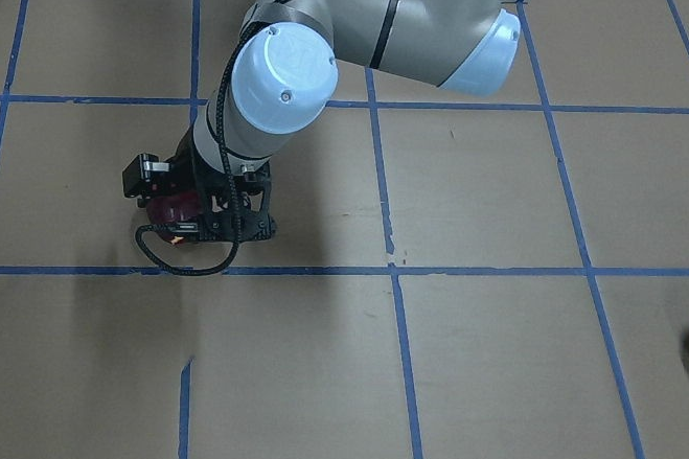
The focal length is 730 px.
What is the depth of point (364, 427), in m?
0.774
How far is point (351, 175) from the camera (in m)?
0.932
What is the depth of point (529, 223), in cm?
90.5
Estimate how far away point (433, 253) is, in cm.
87.5
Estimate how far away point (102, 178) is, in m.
0.910
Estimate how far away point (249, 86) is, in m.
0.550
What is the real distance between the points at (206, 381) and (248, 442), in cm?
7.7
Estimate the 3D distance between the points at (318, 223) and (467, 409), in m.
0.267
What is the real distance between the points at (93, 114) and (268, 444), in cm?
46.2
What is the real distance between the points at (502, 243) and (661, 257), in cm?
19.5
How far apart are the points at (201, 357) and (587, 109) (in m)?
0.618
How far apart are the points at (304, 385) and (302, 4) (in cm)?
42.2
